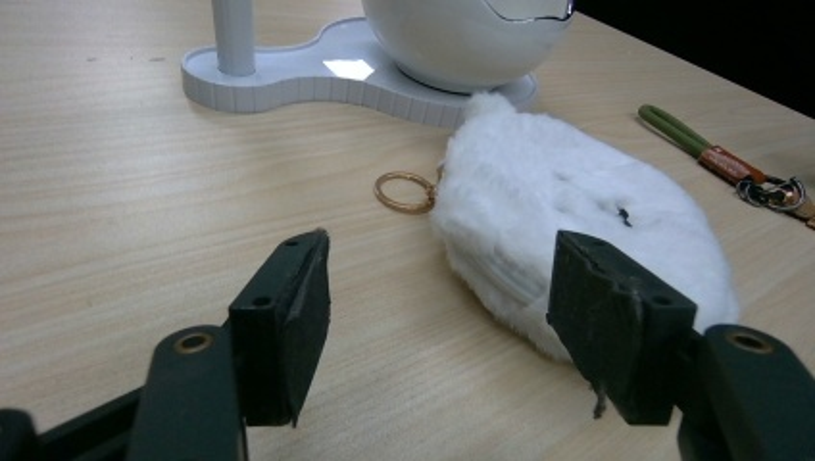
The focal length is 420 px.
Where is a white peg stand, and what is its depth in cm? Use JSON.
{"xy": [245, 79], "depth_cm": 22.9}
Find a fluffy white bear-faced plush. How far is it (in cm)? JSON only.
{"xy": [535, 181], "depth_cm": 17.2}
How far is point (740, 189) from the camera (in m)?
0.28
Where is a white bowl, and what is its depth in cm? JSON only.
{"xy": [466, 45], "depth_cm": 22.9}
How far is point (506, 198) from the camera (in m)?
0.16
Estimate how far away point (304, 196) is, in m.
0.19
